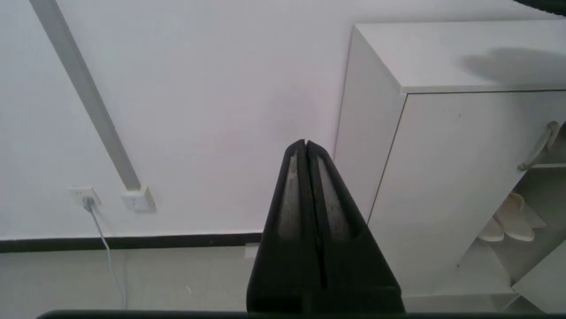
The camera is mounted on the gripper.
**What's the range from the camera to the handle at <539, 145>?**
approximately 44.1 cm

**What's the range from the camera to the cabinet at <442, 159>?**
approximately 44.4 cm

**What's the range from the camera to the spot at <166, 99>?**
approximately 68.4 cm

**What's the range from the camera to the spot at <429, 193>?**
approximately 49.9 cm

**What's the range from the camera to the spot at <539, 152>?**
approximately 44.5 cm

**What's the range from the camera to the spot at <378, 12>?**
approximately 57.6 cm

